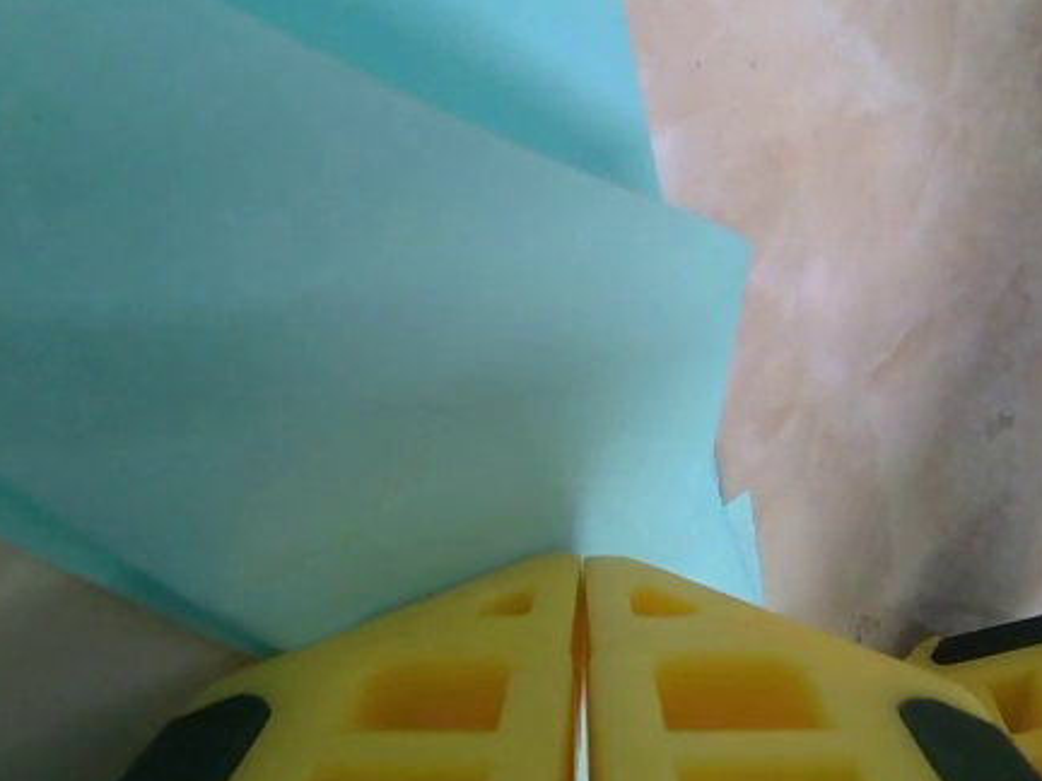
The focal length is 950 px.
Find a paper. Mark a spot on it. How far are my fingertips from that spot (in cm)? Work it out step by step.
Where the fingertips would meet: pixel (583, 600), depth: about 9.4 cm
Paper: pixel (326, 353), depth: about 6.8 cm
Forward = object depth - fingertip depth = 6.8 - 9.4 = -2.6 cm
Right of the fingertips: about -1.9 cm
Down from the fingertips: about -2.7 cm
Total distance = sqrt(forward^2 + right^2 + down^2) = sqrt((-2.6)^2 + (-1.9)^2 + (-2.7)^2) = 4.2 cm
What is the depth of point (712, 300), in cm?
10.2
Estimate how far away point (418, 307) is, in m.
0.073
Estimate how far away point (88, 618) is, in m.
0.064
